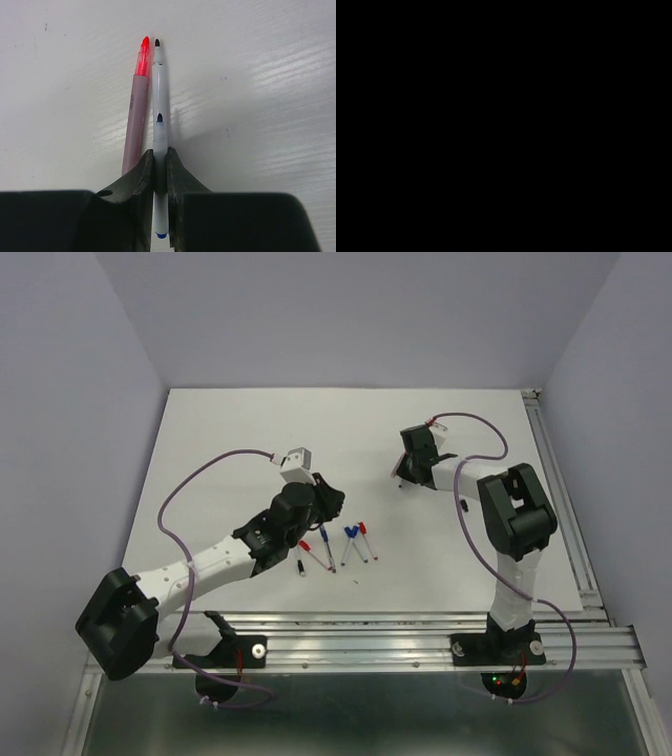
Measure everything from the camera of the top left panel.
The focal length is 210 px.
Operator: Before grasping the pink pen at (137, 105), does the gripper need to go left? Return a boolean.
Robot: True
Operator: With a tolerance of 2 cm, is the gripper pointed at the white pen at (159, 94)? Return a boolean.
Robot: False
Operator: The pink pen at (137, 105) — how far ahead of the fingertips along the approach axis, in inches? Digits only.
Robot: 0.9
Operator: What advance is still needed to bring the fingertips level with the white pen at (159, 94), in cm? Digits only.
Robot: 2.6
